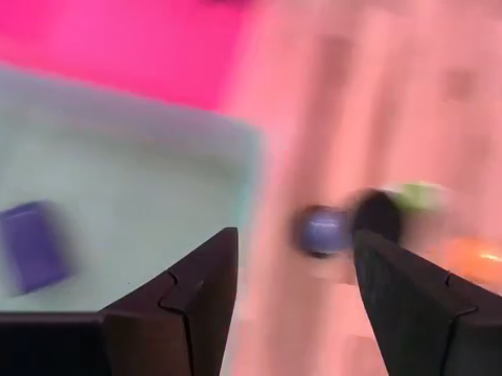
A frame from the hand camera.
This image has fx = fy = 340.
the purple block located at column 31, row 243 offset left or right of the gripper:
left: 18.2 centimetres
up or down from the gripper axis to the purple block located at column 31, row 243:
down
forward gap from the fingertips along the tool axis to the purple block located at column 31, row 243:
12.1 centimetres
